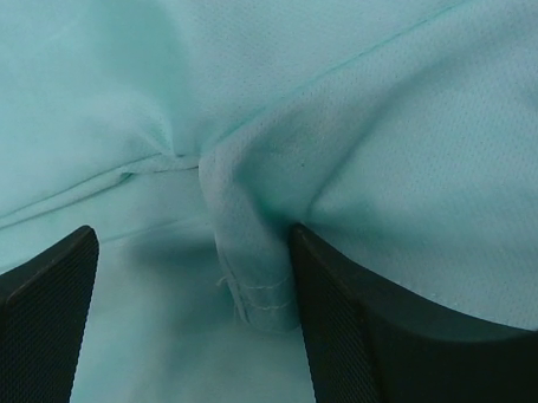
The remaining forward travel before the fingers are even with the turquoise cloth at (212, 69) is 4.4 cm.
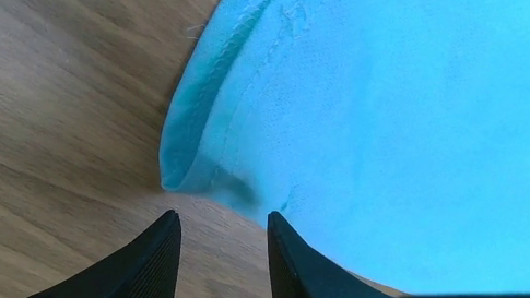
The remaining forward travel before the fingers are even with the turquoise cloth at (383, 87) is 4.6 cm.
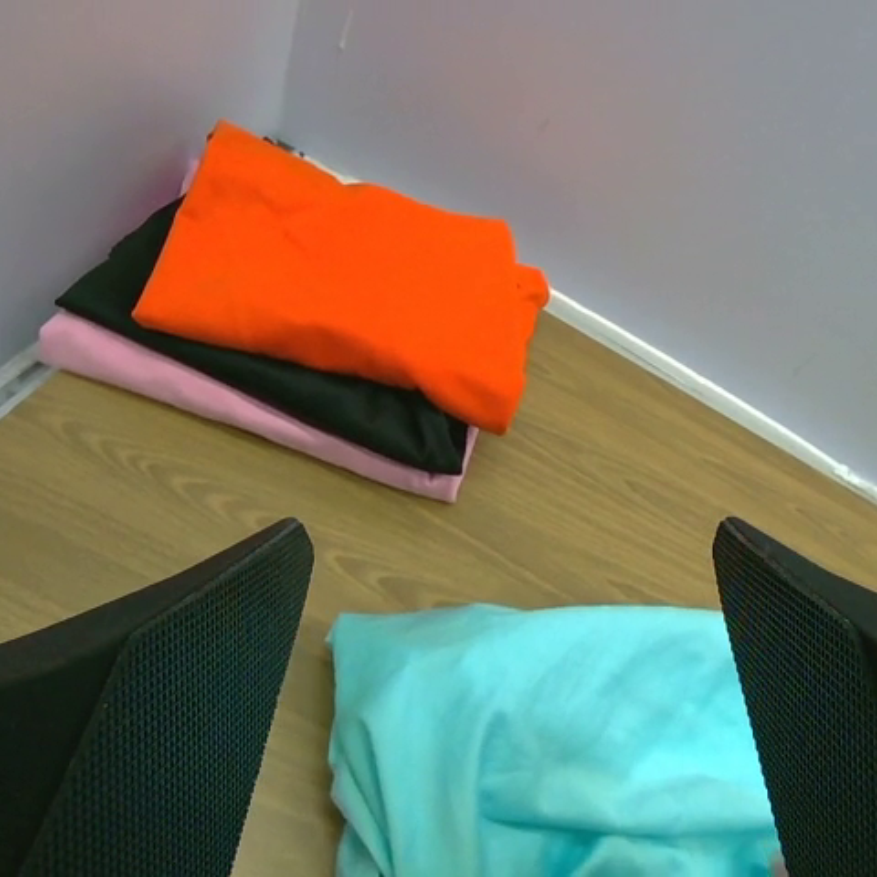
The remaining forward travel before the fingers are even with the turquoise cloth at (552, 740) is 3.6 cm.
